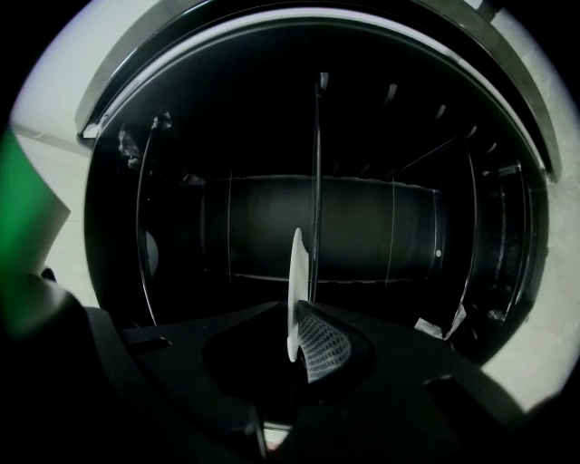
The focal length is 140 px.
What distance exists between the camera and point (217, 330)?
5.4 cm

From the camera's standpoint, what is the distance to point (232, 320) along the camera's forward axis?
0.067m

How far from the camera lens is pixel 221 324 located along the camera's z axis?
0.197 feet

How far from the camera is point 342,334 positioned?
0.196 ft

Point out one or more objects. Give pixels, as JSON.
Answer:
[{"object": "white plate", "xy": [294, 271]}]
